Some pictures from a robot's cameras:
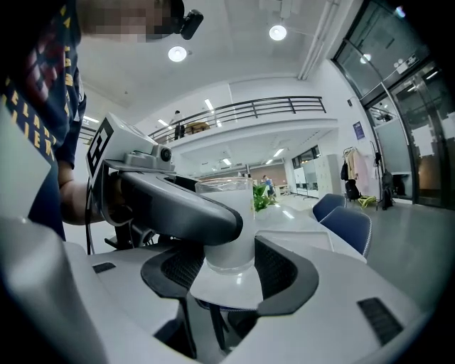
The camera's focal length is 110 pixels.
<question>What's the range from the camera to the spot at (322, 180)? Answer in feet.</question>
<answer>about 11 feet</answer>
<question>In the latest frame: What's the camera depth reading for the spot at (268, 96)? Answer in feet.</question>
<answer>about 10 feet</answer>
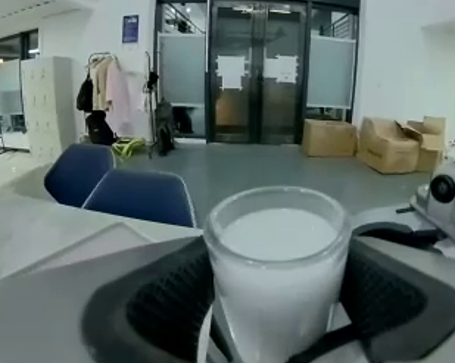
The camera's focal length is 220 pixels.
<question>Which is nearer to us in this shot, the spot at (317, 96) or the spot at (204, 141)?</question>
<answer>the spot at (317, 96)</answer>
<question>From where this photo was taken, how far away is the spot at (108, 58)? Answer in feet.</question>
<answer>about 10 feet</answer>
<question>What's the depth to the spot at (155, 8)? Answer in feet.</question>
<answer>about 10 feet</answer>
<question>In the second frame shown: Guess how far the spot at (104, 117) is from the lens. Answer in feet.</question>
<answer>about 11 feet</answer>
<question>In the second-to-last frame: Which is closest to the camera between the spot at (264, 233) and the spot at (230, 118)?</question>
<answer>the spot at (264, 233)</answer>
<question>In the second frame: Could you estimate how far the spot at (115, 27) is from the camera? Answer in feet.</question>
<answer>about 10 feet</answer>
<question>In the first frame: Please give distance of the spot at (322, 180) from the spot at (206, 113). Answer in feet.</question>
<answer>about 16 feet</answer>
